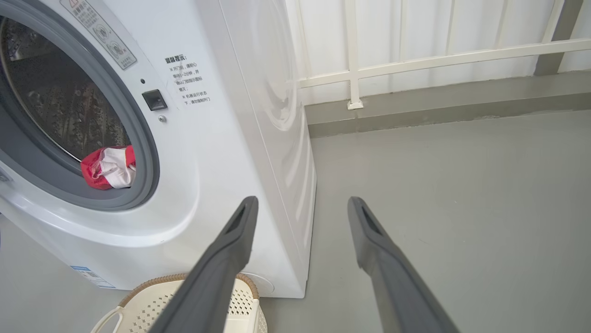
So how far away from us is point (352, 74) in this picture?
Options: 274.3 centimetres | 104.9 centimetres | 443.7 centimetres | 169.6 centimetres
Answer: 104.9 centimetres
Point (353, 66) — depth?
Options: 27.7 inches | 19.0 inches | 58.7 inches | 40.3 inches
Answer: 40.3 inches
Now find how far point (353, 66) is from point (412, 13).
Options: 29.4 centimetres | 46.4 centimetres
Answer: 29.4 centimetres
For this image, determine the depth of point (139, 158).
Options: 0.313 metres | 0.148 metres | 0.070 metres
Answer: 0.313 metres
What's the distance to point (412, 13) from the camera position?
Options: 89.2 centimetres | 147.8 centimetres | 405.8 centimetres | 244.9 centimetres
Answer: 89.2 centimetres
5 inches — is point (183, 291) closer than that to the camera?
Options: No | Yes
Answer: Yes
